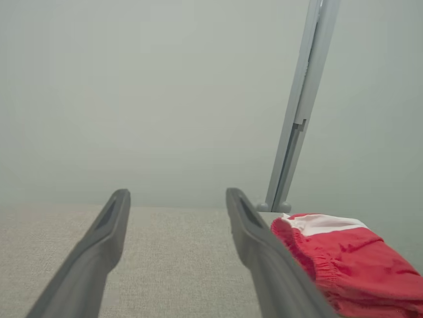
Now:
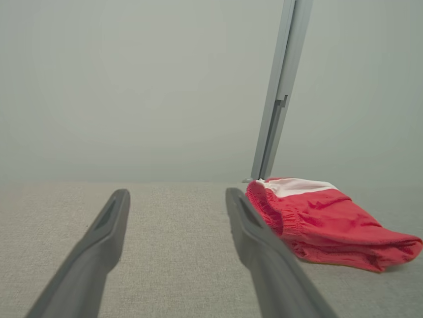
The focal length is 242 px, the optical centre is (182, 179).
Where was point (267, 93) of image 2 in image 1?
[285, 117]
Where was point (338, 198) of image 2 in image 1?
[370, 239]
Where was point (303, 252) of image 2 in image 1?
[337, 305]
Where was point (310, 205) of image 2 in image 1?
[341, 249]
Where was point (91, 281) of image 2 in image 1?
on the gripper
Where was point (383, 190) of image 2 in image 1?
[411, 226]
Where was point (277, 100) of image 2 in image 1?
[295, 124]
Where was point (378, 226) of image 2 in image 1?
[416, 274]
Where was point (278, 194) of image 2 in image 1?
[305, 233]
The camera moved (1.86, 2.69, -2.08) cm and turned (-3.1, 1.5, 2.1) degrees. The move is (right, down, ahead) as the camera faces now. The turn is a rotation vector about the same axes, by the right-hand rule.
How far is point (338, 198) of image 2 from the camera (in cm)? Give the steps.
In image 1: (370, 239)
Lens distortion: too large to triangulate
Depth by eye ≈ 34.3 cm
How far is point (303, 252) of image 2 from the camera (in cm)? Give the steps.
In image 1: (337, 305)
Lens distortion: too large to triangulate
Depth by eye ≈ 27.9 cm
